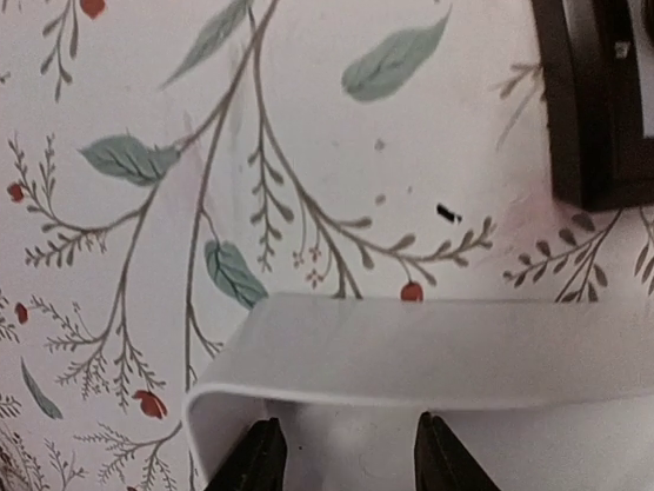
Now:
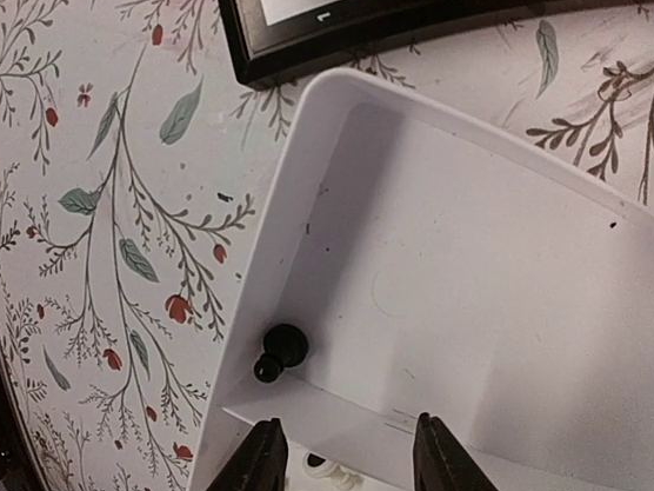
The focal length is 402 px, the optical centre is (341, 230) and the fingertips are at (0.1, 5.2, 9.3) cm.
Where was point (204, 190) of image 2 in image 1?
[412, 194]
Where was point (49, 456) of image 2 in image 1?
[14, 473]
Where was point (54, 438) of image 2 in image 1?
[25, 460]
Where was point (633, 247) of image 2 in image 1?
out of view
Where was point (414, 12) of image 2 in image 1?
out of view
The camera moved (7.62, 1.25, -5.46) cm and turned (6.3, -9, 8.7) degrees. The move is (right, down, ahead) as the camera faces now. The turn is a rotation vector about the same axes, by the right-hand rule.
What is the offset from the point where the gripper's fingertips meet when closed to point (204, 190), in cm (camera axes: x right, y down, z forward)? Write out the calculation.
In image 1: (412, 194)
Lens distortion: small
With the camera's turn undone = (412, 194) rotated by (-6.3, 9, -8.7) degrees = (476, 222)
Disparity in x = 476 - 204 = 272 px
Pixels from centre = 476 - 341 = 135 px
Depth = (focal length * move right - pixels from centre * move ahead) / disparity = (402 * 7.62 - 135 * (-5.46)) / 272 = (3063.24 - (-737.1)) / 272 = 3800.34 / 272 = 14.0 cm
Right of the camera: about -5.0 cm
Down from the camera: about -1.5 cm
Offset = (right, down, depth) - fingertips = (-5.0, -1.5, 14.0) - (0.1, 5.2, 9.3) = (-5.1, -6.7, 4.7) cm
Would the fingertips close on that exact spot? no
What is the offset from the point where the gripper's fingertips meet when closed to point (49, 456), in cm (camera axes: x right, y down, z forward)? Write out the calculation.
In image 1: (14, 473)
Lens distortion: too large to triangulate
Estimated depth: about 20.7 cm
Right of the camera: about -21.3 cm
Down from the camera: about 16.5 cm
Offset = (right, down, depth) - fingertips = (-21.3, 16.5, 20.7) - (0.1, 5.2, 9.3) = (-21.4, 11.3, 11.4) cm
Would the fingertips close on that exact spot? no
